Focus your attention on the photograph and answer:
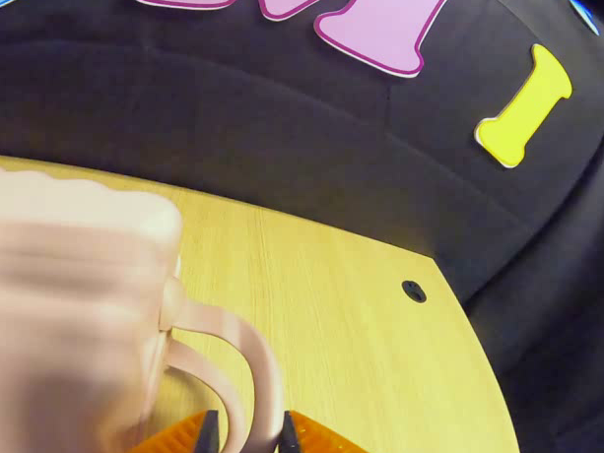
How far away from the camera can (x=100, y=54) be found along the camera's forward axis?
10.71 inches

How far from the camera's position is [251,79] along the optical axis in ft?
1.153

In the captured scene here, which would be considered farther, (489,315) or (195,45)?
(489,315)

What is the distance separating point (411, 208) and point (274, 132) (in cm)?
29.5

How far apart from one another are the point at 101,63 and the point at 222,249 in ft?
1.095

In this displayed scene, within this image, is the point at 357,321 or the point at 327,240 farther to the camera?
the point at 327,240

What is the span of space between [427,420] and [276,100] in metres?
0.522

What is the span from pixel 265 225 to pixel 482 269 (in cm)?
53.7

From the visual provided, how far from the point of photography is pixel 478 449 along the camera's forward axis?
12.31 inches

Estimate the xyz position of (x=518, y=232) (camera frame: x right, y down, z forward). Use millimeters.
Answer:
(478, -7, 575)

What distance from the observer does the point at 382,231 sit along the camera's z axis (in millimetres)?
603

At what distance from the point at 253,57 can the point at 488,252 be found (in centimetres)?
63.1

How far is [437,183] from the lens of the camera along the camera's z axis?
513mm

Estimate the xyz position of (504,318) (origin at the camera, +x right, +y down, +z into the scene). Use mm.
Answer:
(509, 223, 627)

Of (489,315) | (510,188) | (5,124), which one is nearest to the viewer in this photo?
(5,124)

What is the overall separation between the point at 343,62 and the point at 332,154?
0.161 meters

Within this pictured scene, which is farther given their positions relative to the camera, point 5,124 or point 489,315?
point 489,315

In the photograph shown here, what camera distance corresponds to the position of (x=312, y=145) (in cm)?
44.5

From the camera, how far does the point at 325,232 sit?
22.47 inches

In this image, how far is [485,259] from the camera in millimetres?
647

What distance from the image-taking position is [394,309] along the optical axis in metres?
0.487

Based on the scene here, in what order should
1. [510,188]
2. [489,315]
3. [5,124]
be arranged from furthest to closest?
1. [489,315]
2. [510,188]
3. [5,124]

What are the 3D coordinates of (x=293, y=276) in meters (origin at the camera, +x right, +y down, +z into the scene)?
(-0.012, 0.080, 0.445)
